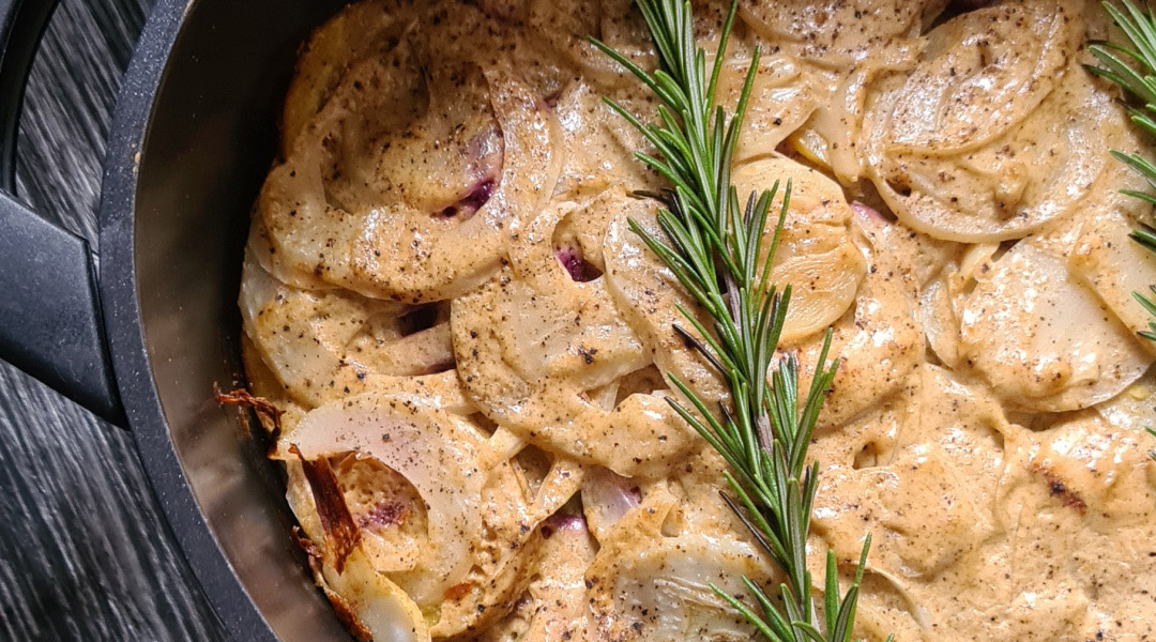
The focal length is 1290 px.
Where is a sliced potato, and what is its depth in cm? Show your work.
Position in the image: (807, 244)
Edges: (779, 156), (833, 322)
Apparent size = √((833 - 779)² + (322 - 156)²) = 175 px
True size ≈ 4.4 cm
Distance from the camera = focal length × true size / apparent size = 1290 × 4.4 / 175 = 32.4 cm
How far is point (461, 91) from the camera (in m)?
0.34
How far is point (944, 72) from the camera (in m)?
0.33
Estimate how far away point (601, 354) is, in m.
0.33
